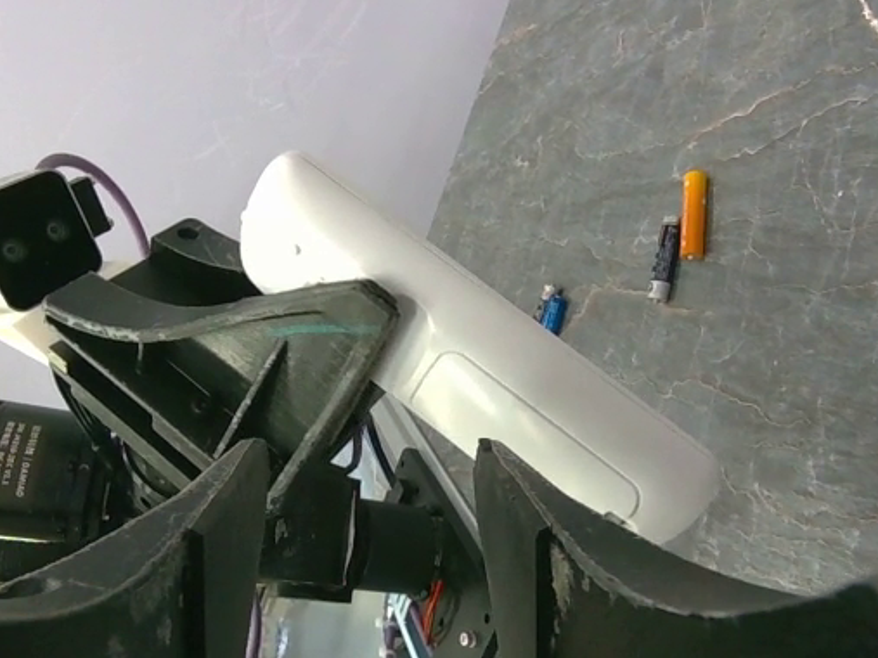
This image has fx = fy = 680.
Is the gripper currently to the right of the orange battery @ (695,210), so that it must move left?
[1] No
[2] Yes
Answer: [1]
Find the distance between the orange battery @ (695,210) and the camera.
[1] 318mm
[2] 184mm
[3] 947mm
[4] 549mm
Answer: [1]
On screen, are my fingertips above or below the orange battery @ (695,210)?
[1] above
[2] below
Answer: [2]
